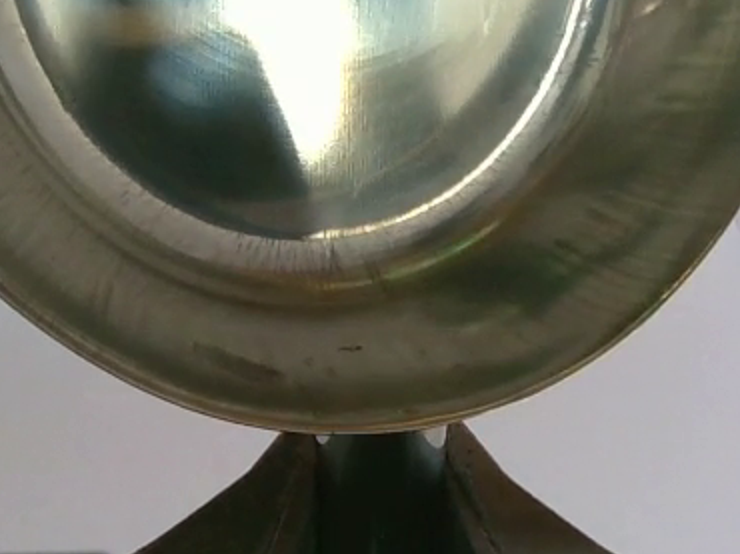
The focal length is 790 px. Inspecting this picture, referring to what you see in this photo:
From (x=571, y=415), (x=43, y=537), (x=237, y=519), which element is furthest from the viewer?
(x=571, y=415)

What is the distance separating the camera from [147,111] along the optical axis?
4.25 inches

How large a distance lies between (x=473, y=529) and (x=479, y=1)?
7.4cm

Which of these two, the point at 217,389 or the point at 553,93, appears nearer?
the point at 217,389

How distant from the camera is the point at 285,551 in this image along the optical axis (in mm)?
76

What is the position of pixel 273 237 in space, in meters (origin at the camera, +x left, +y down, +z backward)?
(0.014, -0.006, -0.111)

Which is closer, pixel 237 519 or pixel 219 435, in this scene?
pixel 237 519

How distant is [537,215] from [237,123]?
0.045 m

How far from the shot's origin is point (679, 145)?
11.2cm

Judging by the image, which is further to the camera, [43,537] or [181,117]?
[43,537]

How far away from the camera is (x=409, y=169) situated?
4.55 inches

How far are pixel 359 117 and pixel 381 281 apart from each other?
2.4cm

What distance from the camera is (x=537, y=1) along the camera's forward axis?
0.115 metres

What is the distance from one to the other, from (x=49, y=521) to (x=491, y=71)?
0.361 metres

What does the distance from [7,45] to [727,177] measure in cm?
9.7

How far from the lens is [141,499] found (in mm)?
405

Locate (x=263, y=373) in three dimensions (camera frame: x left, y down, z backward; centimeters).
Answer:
(1.3, 1.2, -9.8)

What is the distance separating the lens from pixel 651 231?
0.359 feet

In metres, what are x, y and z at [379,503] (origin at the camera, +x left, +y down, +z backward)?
(-0.001, 0.029, -0.101)

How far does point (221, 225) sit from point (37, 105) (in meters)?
0.028

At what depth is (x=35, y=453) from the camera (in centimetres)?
40.2

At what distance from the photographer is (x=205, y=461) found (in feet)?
1.377

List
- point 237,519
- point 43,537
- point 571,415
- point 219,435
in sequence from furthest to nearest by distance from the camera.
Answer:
point 571,415 → point 219,435 → point 43,537 → point 237,519
